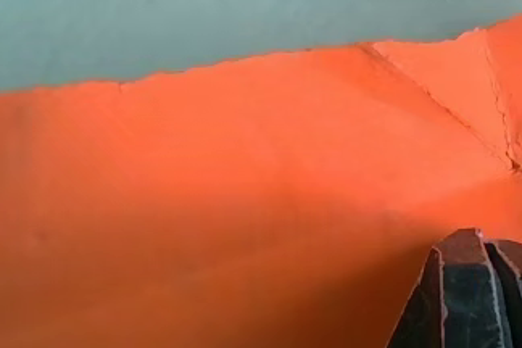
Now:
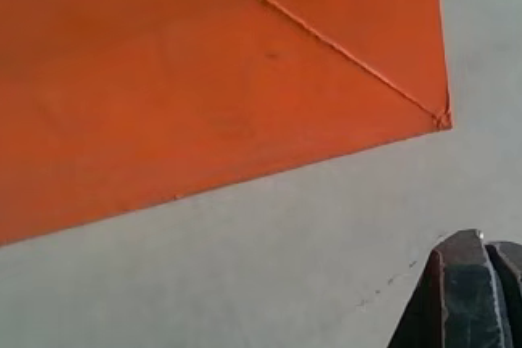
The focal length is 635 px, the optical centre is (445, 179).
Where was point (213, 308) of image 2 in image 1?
out of view
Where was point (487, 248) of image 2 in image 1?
on the gripper
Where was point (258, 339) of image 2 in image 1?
out of view
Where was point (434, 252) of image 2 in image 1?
on the gripper
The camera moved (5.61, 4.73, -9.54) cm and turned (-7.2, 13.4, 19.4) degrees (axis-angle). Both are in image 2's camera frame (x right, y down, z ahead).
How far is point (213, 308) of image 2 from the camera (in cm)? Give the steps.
Same point in image 1: out of view, so can't triangulate
Depth by eye ≈ 15.8 cm
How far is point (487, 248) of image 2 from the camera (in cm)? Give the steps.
Same point in image 1: it moves with the camera, so can't triangulate
Depth by eye ≈ 9.2 cm
